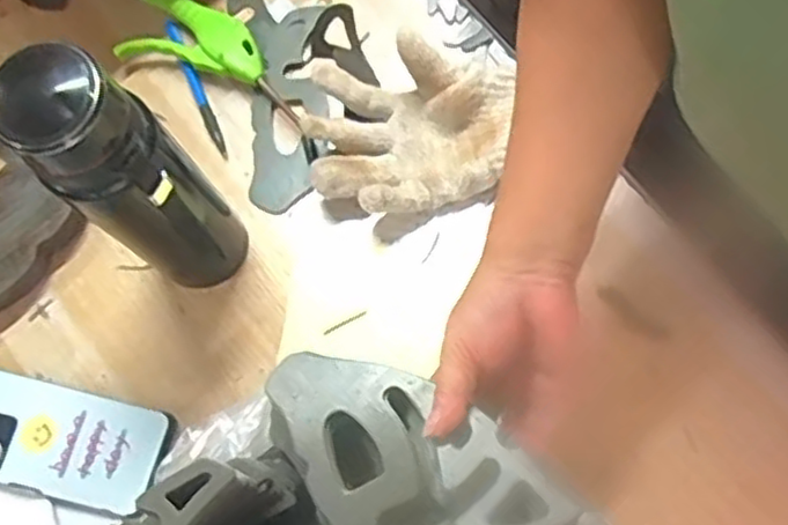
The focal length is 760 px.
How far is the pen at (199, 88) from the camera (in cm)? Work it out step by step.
Opposite edges: (169, 20), (227, 158)
Actual span across the view ≈ 12.3 cm
Apparent span = √((227 - 169)² + (158 - 20)²) = 150 px
Depth = focal length × actual span / apparent span = 760 × 12.3 / 150 = 62.3 cm
